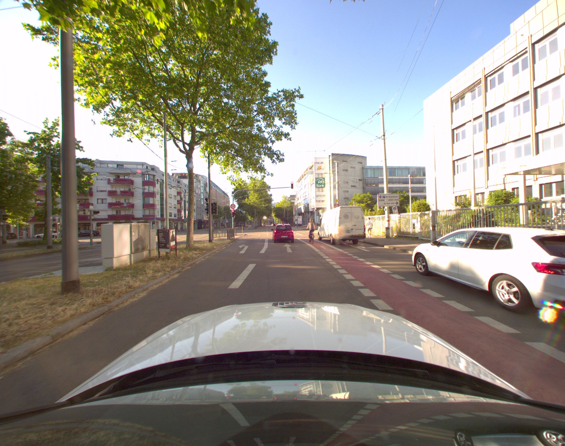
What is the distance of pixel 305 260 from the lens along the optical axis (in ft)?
27.9

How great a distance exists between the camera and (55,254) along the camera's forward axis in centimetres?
1360

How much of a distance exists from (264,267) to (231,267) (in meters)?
1.18

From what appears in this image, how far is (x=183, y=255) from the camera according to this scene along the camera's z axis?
30.4 ft

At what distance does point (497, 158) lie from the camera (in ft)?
88.2

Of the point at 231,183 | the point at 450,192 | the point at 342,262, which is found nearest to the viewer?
the point at 342,262

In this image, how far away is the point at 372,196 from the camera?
76437 millimetres

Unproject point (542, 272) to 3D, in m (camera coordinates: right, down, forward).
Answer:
(3.96, 0.77, 3.27)

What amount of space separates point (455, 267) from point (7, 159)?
3192cm

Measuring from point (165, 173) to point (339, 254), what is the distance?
836cm

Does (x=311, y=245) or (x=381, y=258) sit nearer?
(x=381, y=258)

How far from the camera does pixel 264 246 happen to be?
14.3 meters

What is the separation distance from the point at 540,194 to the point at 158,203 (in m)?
69.4

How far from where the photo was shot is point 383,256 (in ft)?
31.5

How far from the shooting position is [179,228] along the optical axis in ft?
195

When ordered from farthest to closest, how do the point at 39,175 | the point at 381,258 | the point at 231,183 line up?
the point at 39,175
the point at 231,183
the point at 381,258

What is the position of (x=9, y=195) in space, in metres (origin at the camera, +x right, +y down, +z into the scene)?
(-26.62, -2.50, 20.32)

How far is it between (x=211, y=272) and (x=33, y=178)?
28181 millimetres

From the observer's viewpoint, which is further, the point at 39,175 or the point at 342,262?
the point at 39,175

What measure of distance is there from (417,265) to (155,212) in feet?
200

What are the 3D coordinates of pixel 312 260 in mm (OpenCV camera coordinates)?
(1067, 1542, 8504)

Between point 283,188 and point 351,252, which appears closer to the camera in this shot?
point 351,252

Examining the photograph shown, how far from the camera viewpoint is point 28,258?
39.4 feet
